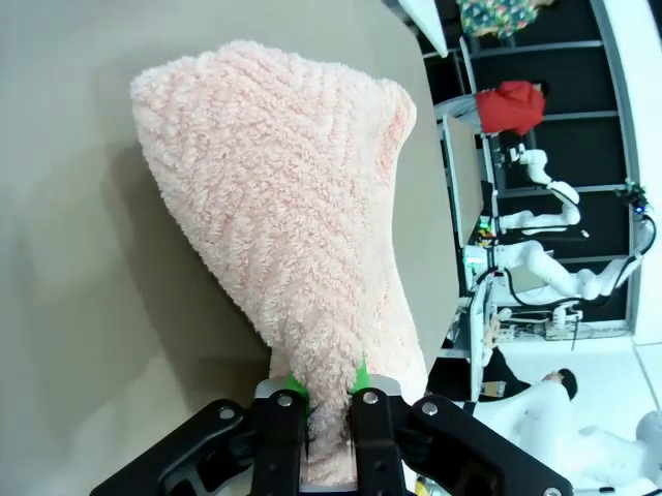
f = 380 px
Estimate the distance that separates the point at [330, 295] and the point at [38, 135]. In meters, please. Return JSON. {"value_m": 0.127}
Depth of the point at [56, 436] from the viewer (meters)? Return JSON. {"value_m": 0.105}
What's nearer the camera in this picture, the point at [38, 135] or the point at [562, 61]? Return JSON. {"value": "point at [38, 135]"}
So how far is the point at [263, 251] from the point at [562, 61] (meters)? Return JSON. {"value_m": 4.753}
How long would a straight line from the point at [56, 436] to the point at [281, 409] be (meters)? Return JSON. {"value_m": 0.095}
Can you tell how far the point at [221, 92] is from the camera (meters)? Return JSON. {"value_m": 0.117}
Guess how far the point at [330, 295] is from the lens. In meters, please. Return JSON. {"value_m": 0.127}
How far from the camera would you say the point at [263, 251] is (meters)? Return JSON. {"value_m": 0.124}
